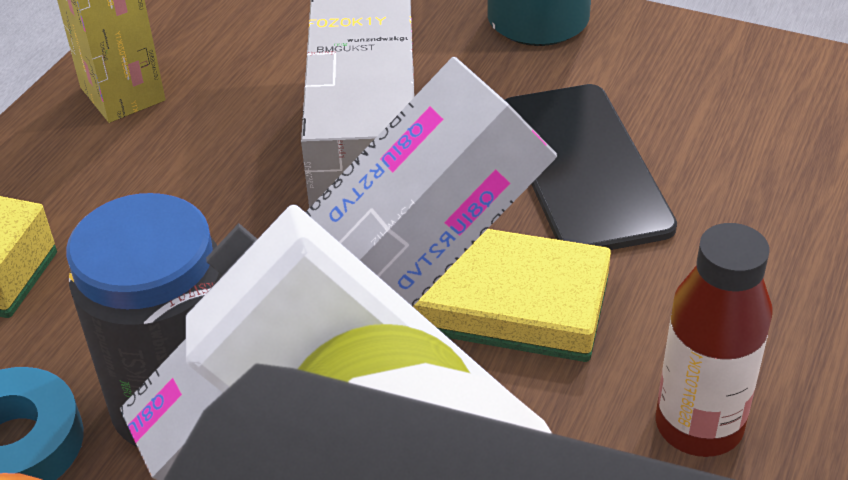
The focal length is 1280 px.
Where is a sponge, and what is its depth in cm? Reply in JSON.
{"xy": [522, 295], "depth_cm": 67.7}
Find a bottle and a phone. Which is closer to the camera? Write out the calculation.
Bottle: at (715, 343), depth ≈ 57.2 cm
Phone: at (593, 171), depth ≈ 77.2 cm
Comparison: 57.2 < 77.2
Answer: bottle
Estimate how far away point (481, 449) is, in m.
0.243
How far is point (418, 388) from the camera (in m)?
0.300
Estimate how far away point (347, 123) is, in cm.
67.9
